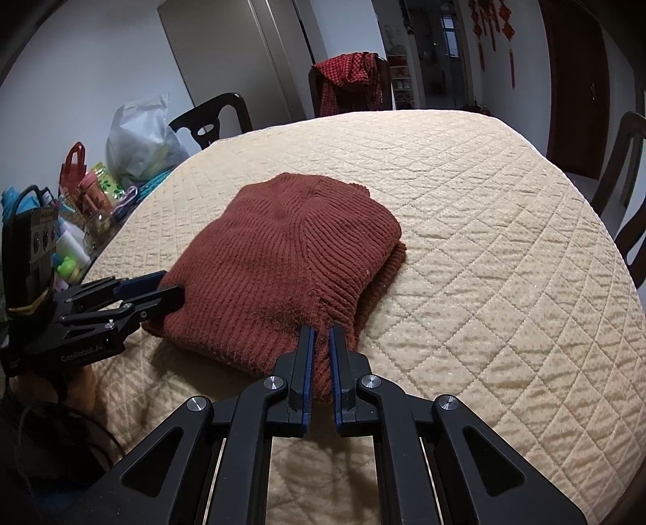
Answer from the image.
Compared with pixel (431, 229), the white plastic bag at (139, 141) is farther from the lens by 0.443 m.
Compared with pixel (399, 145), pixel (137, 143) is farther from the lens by 0.304 m.
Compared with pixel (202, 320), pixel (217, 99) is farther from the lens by 0.570 m.
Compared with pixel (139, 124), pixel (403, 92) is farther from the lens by 1.674 m.
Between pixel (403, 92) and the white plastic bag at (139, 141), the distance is 2.888 m.
